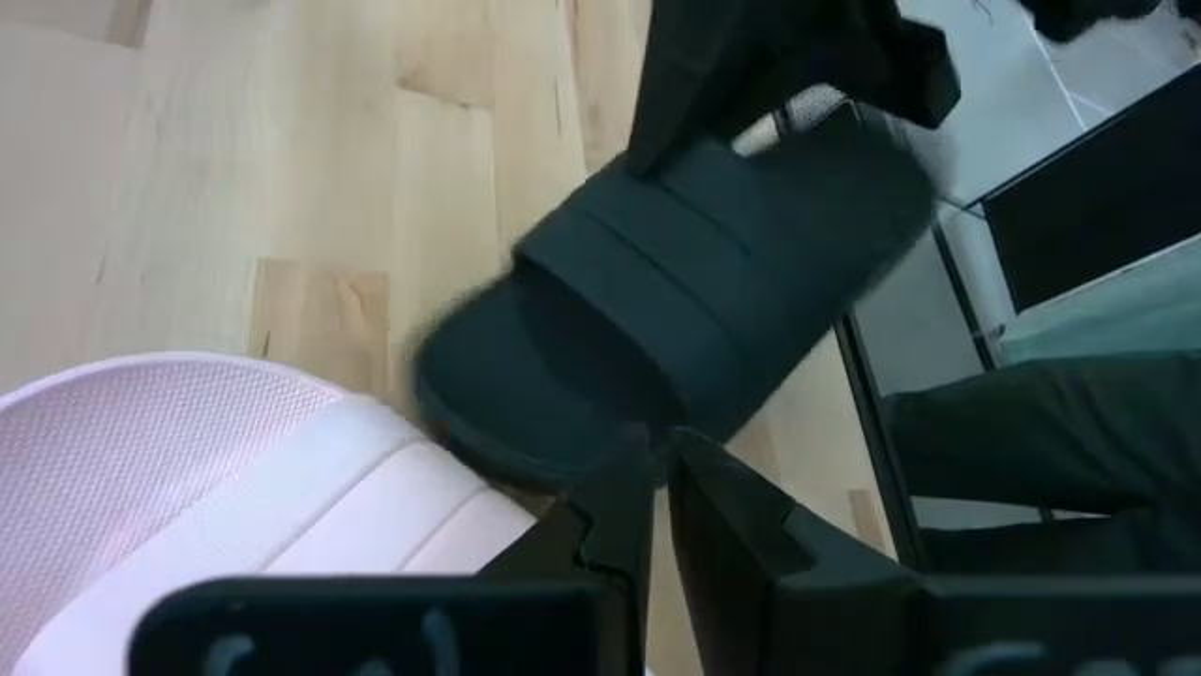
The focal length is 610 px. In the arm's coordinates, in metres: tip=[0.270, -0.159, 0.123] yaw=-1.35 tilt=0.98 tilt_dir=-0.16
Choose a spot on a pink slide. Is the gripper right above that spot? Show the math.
Pink slide: at (201, 468)
Going straight down, the gripper lands at: (462, 563)
Offset right in the picture ≈ -0.080 m
Offset up in the picture ≈ 0.015 m
Picture right, in the arm's axes = (cos(yaw), sin(yaw)) = (cos(-1.35), sin(-1.35)) = (0.219, -0.976)
Picture up, in the arm's axes = (-sin(yaw), cos(yaw)) = (0.976, 0.219)
Move = offset right × picture right + offset up × picture up = -0.080 × (0.219, -0.976) + 0.015 × (0.976, 0.219) = (-0.003, 0.081) m
Target = tip + move = (0.270, -0.159) + (-0.003, 0.081) = (0.267, -0.078) m
Distance to move = √((-0.003)² + 0.081²) = 0.081 m
Lined up (within 0.02 m)? 0.081 ≥ 0.02, so no
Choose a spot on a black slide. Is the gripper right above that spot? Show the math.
Black slide: at (689, 273)
Going straight down, the gripper lands at: (462, 563)
Offset right in the picture ≈ 0.035 m
Offset up in the picture ≈ 0.073 m
Picture right, in the arm's axes = (cos(yaw), sin(yaw)) = (cos(-1.35), sin(-1.35)) = (0.219, -0.976)
Picture up, in the arm's axes = (-sin(yaw), cos(yaw)) = (0.976, 0.219)
Move = offset right × picture right + offset up × picture up = 0.035 × (0.219, -0.976) + 0.073 × (0.976, 0.219) = (0.079, -0.018) m
Target = tip + move = (0.270, -0.159) + (0.079, -0.018) = (0.349, -0.177) m
Distance to move = √(0.079² + (-0.018)²) = 0.081 m
Lined up (within 0.02 m)? 0.081 ≥ 0.02, so no
